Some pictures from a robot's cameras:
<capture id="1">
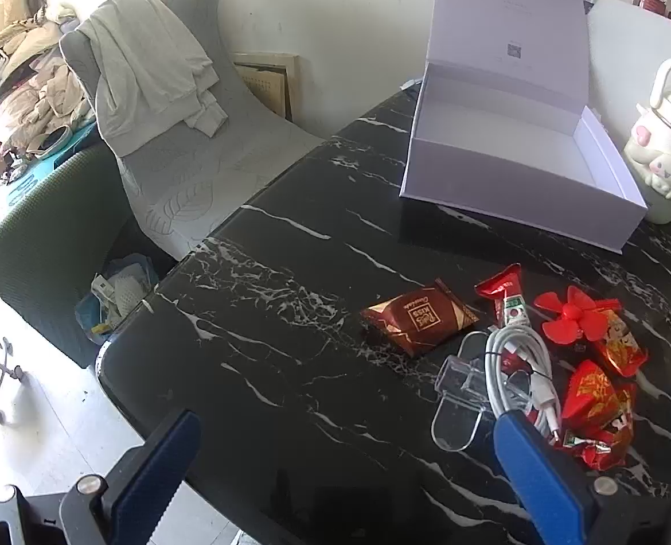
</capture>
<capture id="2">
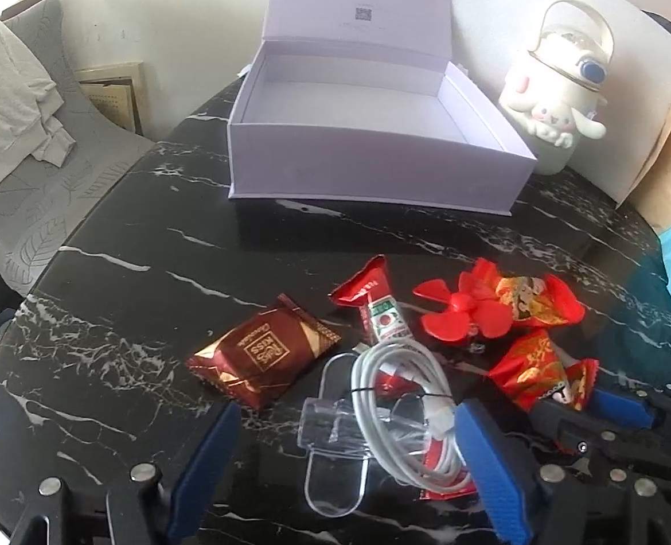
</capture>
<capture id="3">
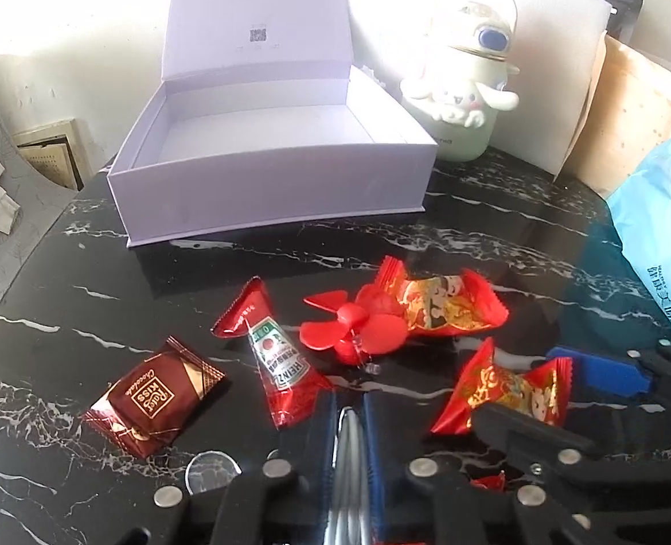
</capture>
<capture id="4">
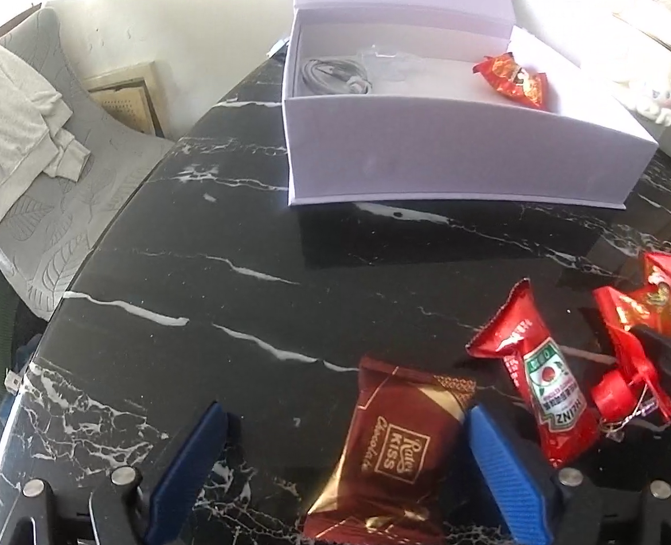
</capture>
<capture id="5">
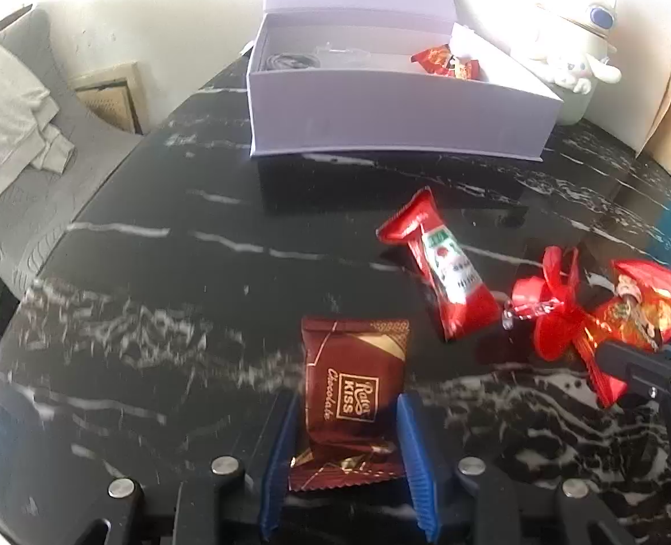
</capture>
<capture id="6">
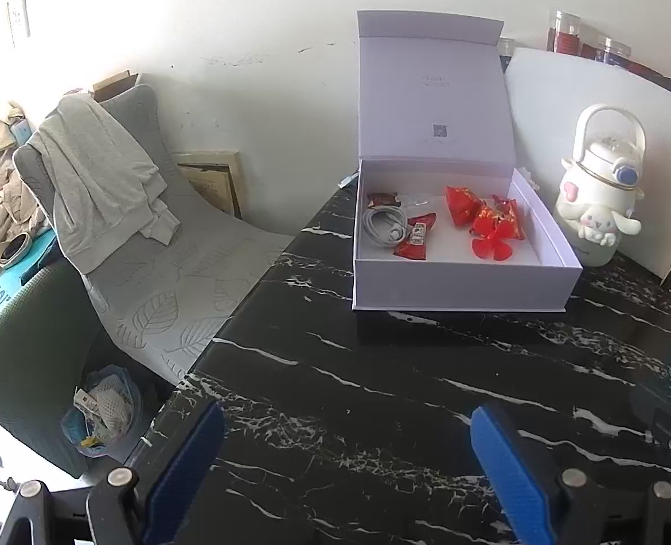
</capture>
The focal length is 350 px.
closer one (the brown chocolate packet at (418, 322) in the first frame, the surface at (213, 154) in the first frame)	The brown chocolate packet at (418, 322) in the first frame.
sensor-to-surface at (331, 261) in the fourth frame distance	15.7 cm.
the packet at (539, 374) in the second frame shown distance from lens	14.5 cm.
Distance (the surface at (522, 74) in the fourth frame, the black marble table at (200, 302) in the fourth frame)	29.0 cm.
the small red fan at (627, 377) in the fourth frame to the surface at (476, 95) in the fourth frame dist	24.7 cm.
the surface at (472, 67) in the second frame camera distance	37.1 cm.
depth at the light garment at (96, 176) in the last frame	68.3 cm.
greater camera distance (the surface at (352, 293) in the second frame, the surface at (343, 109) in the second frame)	The surface at (343, 109) in the second frame.
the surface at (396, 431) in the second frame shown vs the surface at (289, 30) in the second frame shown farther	The surface at (289, 30) in the second frame shown.
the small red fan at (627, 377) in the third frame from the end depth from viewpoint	10.1 cm.
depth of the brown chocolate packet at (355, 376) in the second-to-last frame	12.2 cm.
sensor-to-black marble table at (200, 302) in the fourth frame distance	14.7 cm.
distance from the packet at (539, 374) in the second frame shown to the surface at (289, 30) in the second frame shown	40.5 cm.
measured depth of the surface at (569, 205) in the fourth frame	18.2 cm.
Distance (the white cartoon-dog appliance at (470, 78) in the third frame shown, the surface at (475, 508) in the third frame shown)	30.3 cm.
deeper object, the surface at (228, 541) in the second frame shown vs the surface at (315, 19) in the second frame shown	The surface at (315, 19) in the second frame shown.
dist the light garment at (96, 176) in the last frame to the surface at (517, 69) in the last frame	88.9 cm.
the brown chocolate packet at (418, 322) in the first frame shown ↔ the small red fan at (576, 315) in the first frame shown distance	10.6 cm.
